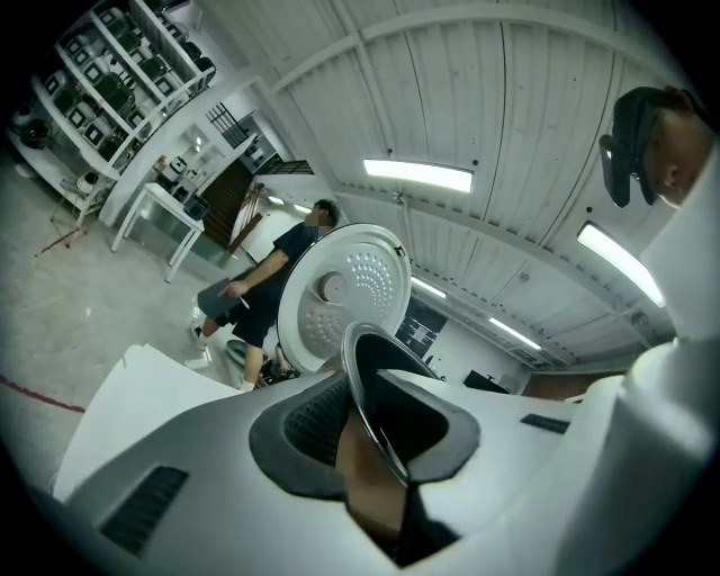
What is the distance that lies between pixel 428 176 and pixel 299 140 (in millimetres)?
2175

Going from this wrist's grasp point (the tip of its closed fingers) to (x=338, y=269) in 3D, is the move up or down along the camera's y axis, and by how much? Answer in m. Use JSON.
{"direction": "up", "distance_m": 0.079}

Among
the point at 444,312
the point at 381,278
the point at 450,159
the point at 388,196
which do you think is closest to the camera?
the point at 381,278

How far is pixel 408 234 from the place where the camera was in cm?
298.5

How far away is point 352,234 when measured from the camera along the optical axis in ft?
0.691

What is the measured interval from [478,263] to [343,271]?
2936mm

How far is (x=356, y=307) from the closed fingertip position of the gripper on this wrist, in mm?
166

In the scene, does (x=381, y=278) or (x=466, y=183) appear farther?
(x=466, y=183)

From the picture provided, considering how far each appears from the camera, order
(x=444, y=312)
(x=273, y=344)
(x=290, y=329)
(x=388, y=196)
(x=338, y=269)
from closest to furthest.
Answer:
(x=290, y=329), (x=338, y=269), (x=273, y=344), (x=388, y=196), (x=444, y=312)

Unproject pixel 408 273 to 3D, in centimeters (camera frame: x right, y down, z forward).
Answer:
(9.3, -2.8, 32.5)

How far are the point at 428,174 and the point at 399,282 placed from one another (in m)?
1.527

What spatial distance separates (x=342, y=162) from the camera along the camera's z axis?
243.7 centimetres

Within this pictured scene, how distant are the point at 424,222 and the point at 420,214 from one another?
38.0 cm

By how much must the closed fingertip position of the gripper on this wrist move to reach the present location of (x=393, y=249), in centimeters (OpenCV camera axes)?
(4.6, -11.9, 16.9)

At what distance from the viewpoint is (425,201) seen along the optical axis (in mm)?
2130

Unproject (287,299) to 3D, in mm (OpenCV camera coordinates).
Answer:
(-82, 13, 179)

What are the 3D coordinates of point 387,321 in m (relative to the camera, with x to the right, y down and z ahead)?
(0.054, 0.068, 0.342)

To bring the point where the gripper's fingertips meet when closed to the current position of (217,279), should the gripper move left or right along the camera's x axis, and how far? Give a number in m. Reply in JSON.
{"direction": "left", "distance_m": 2.347}

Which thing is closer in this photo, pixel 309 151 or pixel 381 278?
pixel 381 278

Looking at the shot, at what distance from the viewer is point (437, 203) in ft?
6.608

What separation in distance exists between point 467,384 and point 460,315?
5.936ft

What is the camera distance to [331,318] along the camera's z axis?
0.245m

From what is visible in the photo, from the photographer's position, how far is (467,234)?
211.4 cm

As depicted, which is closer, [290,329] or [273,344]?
[290,329]

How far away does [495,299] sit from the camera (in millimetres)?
2804

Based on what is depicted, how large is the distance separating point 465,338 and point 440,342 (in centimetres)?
69.1

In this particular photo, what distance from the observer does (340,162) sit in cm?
246.2
